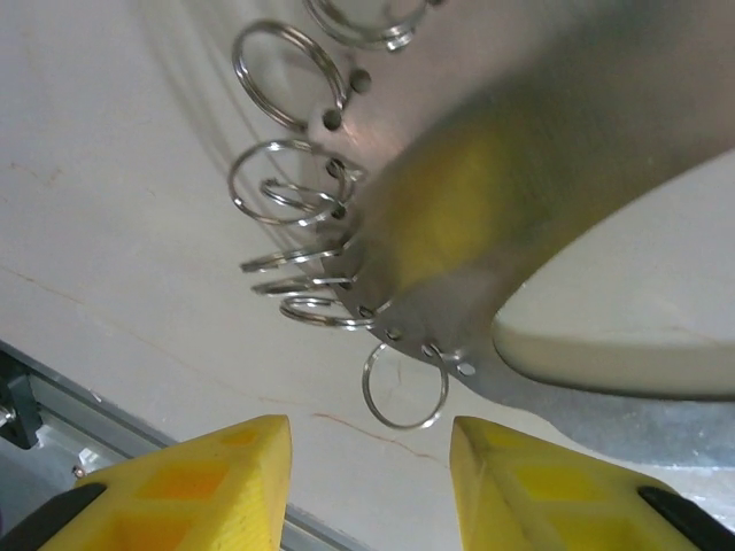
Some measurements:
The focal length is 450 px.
what's the real distance the point at 131,181 to the point at 681,331 ~13.4 centimetres
Using depth, how far is the point at 97,208 from the point at 519,251? ~11.9 centimetres
is the point at 97,208 more distant from the lens than the point at 681,331
Write 1 for yes and 0 for no. 1
Estimate the camera's range to the point at 519,251. ~9.1 centimetres
Q: distance between the point at 430,404 and the point at 148,268? ~9.3 centimetres
How far does the point at 283,192 lie from the point of view of this shot? ~10.5 centimetres
Camera-to-point at 131,181 range? ~12.1 centimetres
